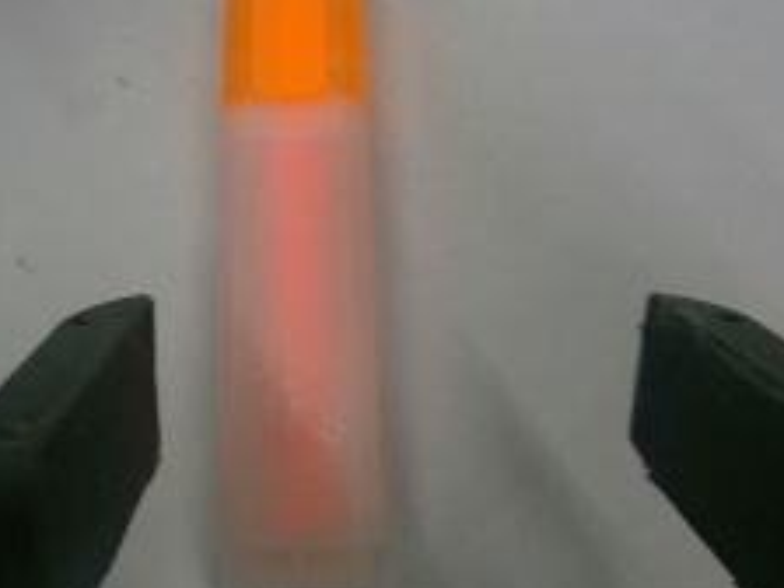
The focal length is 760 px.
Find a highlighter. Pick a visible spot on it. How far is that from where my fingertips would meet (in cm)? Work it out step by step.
Where the fingertips would meet: pixel (391, 344), depth ≈ 11.2 cm
Highlighter: pixel (302, 281), depth ≈ 12.5 cm
Forward = object depth - fingertip depth = 12.5 - 11.2 = 1.3 cm
Right of the fingertips ≈ -1.3 cm
Down from the fingertips ≈ -0.9 cm
Straight-line distance = sqrt(forward^2 + right^2 + down^2) = sqrt(1.3^2 + (-1.3)^2 + (-0.9)^2) = 2.0 cm
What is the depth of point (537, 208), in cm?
13.9
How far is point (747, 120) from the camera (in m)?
0.141
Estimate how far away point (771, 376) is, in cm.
7.3
